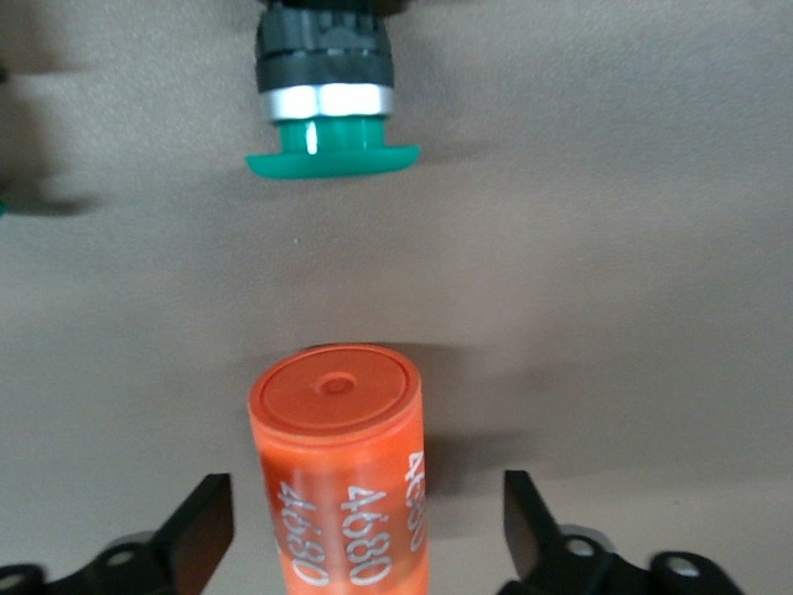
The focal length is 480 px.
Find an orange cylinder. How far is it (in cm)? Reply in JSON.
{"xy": [337, 422], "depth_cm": 11.8}
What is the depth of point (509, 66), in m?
0.116
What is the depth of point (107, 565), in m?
0.102
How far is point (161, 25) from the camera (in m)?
0.114
